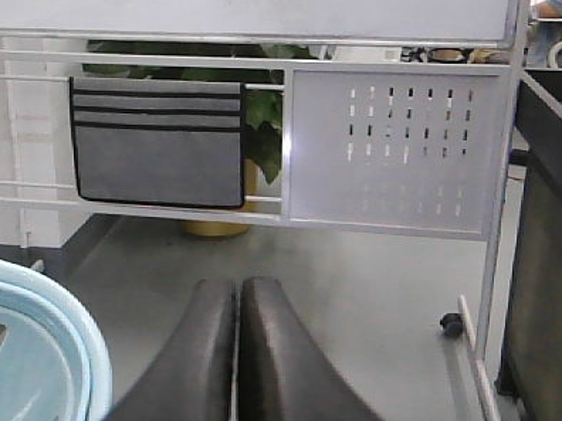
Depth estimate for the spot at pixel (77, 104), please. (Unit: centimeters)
Its depth is about 155.0 centimeters.
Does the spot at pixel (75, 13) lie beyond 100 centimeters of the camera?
yep
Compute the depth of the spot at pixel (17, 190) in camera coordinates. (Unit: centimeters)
The camera is 203.8 centimeters from the spot at pixel (17, 190).
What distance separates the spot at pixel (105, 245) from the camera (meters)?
Depth: 2.406 meters.
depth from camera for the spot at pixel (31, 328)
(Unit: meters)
0.284 meters.
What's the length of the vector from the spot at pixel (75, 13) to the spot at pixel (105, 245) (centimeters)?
Around 108.7 centimeters.
